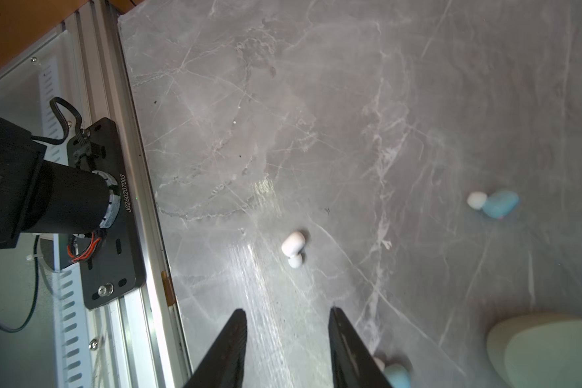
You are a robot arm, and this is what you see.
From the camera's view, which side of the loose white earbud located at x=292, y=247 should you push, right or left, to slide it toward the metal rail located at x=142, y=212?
right
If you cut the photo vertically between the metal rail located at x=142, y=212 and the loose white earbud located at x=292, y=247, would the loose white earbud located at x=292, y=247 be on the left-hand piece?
no
